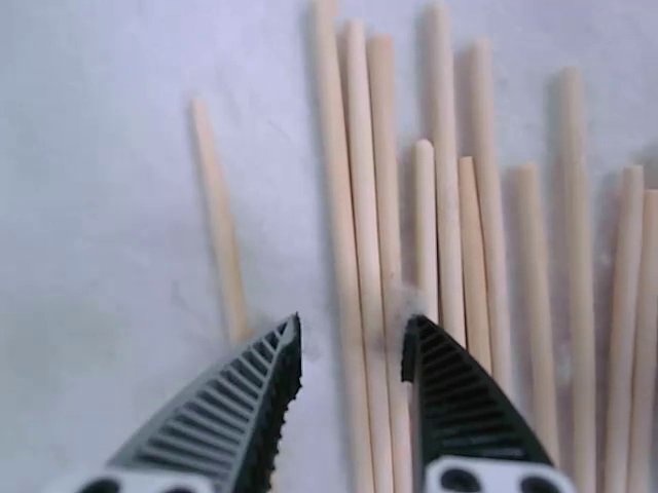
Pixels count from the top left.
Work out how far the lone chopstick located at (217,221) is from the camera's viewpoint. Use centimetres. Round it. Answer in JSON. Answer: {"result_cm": 13}
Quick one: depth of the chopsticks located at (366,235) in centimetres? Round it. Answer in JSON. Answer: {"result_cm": 12}
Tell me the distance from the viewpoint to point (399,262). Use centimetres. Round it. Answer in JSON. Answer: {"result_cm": 13}
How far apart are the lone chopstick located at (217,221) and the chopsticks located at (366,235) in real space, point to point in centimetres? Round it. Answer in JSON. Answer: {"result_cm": 4}
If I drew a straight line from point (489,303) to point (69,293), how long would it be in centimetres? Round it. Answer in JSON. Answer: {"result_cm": 12}
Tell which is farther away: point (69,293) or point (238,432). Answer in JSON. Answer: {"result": "point (69,293)"}
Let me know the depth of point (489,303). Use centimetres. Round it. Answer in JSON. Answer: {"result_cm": 13}
